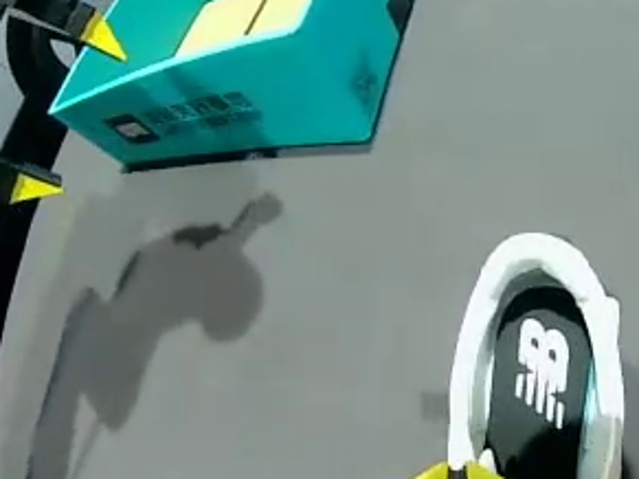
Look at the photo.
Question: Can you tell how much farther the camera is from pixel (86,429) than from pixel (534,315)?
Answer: Around 23.5 centimeters

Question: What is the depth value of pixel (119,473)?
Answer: Around 42.0 centimeters

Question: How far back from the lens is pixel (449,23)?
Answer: Around 41.8 centimeters

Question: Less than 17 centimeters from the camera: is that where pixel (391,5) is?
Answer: No

